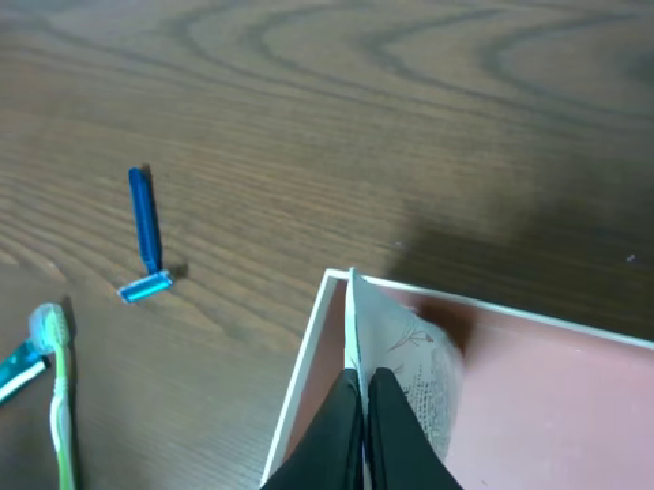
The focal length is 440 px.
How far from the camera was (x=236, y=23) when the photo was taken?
1.307ft

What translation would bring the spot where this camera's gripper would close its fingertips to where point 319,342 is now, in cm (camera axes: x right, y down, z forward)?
(-1.1, 1.2, 11.6)

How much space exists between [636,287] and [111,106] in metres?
0.45

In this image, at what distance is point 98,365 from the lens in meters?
0.36

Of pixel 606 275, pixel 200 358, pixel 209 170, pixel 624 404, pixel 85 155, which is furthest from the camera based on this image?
pixel 85 155

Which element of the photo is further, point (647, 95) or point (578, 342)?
point (647, 95)

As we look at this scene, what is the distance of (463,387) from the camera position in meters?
0.26

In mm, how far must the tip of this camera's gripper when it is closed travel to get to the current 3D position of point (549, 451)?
203

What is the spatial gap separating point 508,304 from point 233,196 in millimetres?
218

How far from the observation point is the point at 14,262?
0.41 metres

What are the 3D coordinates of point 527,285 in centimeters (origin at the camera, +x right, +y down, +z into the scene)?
(12.5, 2.5, 26.6)

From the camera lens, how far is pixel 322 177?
1.088ft

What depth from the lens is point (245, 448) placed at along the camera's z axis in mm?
300

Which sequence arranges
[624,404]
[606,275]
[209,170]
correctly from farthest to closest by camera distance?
[209,170]
[606,275]
[624,404]

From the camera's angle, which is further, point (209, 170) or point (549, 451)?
point (209, 170)

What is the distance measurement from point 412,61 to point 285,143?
0.12 meters

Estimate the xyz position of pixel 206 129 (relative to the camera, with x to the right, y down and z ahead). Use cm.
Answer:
(-10.0, -9.7, 37.9)

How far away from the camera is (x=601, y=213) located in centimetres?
26.1

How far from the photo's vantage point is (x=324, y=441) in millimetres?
63

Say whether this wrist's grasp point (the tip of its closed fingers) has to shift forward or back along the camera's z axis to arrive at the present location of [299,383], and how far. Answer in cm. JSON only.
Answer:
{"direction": "forward", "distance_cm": 11.0}

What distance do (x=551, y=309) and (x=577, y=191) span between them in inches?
3.08

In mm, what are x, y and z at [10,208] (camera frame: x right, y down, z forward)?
(-293, -34, 432)

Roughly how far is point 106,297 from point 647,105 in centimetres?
41.8

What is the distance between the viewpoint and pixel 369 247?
0.31m

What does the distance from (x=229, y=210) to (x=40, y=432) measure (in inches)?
8.86

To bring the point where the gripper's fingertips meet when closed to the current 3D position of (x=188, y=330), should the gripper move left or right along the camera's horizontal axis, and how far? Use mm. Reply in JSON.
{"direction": "left", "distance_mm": 109}

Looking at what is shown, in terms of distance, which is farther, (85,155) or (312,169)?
(85,155)
